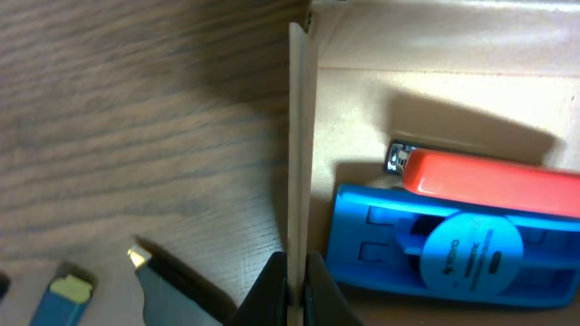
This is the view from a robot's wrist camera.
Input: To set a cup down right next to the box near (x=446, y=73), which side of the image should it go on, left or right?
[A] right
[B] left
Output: [A] right
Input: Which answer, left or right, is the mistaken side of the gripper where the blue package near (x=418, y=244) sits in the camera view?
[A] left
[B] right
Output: [A] left
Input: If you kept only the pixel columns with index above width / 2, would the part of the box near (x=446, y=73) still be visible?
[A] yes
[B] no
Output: [A] yes
